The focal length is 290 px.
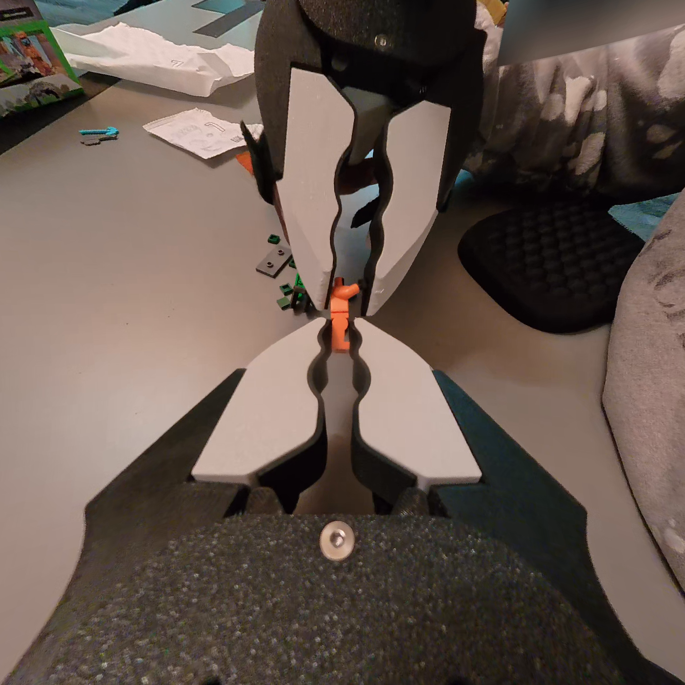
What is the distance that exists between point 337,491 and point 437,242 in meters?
0.225

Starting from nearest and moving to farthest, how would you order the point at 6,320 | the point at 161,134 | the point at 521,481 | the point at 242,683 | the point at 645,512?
the point at 242,683 → the point at 521,481 → the point at 645,512 → the point at 6,320 → the point at 161,134

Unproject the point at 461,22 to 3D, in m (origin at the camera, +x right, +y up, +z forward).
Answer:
(0.047, 0.127, 0.114)

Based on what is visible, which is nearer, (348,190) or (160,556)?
(160,556)

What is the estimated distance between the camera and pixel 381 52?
0.112 meters

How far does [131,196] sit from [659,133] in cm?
44.4

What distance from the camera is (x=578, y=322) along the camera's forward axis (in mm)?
214

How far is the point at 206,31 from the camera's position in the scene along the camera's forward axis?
1.778ft

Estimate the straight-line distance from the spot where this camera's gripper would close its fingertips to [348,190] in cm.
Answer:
9.6

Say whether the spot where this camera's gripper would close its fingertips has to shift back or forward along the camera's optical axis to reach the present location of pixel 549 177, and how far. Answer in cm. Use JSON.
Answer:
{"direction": "forward", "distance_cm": 14.8}

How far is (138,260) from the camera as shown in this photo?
8.65 inches

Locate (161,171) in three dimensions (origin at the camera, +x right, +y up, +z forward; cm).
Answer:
(-17.8, 16.8, 28.1)

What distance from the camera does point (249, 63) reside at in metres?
0.429

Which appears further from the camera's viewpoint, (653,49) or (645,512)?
(653,49)

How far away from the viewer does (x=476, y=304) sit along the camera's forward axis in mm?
231

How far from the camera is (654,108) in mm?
220

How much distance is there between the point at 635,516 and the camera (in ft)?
0.521

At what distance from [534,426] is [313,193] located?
18.6cm

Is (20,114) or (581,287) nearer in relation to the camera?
(581,287)

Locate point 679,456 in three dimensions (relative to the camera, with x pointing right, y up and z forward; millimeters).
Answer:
(177, -60, 151)

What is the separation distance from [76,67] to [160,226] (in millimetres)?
325

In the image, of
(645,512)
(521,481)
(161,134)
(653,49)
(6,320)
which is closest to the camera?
(521,481)

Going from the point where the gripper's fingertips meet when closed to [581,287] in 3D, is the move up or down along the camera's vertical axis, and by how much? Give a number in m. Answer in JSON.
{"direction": "up", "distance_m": 0.034}

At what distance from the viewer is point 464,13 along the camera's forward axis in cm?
11.3

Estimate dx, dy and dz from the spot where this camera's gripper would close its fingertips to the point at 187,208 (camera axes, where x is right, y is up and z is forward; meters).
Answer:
(-0.137, 0.110, 0.112)

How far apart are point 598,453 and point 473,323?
4.29 inches

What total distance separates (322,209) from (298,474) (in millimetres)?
100
